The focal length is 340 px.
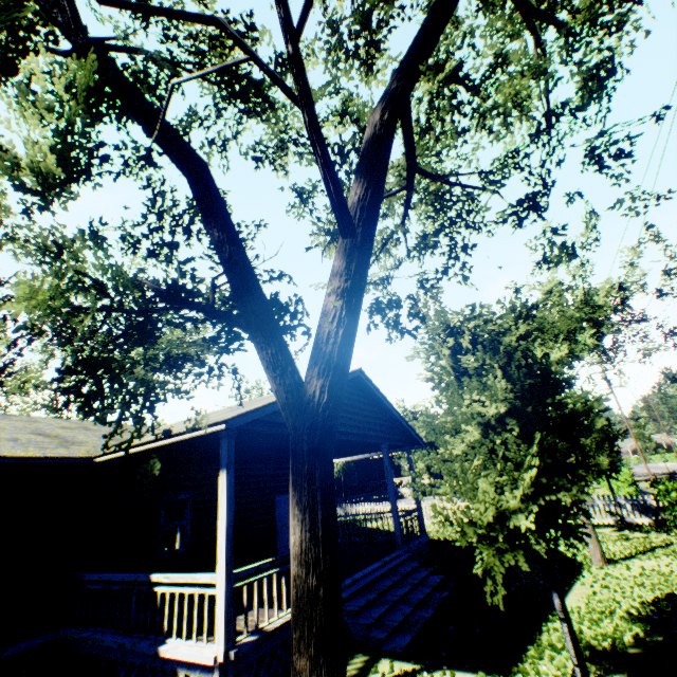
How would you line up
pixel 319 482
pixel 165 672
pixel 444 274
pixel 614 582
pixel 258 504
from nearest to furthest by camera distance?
pixel 319 482 → pixel 444 274 → pixel 165 672 → pixel 614 582 → pixel 258 504

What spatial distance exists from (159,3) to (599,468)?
23.0 meters

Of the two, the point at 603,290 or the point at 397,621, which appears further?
the point at 603,290

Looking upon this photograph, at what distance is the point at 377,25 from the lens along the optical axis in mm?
2225

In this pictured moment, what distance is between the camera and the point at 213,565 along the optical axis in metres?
10.7

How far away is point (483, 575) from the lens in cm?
1084

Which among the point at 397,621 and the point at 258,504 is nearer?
the point at 397,621

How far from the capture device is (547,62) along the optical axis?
2.57 metres

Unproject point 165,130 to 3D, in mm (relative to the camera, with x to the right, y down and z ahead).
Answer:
(-961, -1154, 1880)

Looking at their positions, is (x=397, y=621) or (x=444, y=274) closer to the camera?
(x=444, y=274)

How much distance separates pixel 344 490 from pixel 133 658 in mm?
19474

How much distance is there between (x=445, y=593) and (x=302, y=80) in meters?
11.8

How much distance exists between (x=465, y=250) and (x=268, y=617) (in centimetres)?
704

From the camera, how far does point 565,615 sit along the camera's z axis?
507cm

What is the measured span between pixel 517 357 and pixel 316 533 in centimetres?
471

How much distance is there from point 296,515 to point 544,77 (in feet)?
11.5

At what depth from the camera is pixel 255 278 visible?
171 cm

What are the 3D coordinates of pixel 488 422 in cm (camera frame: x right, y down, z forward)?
(253, 142, 571)

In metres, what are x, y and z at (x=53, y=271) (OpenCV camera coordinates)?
(-2.35, -0.55, 2.79)

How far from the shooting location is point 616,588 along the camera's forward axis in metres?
8.72

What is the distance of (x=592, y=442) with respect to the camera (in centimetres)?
1764

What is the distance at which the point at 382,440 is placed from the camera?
40.9 feet

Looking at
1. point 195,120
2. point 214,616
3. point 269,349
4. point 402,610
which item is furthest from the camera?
point 402,610
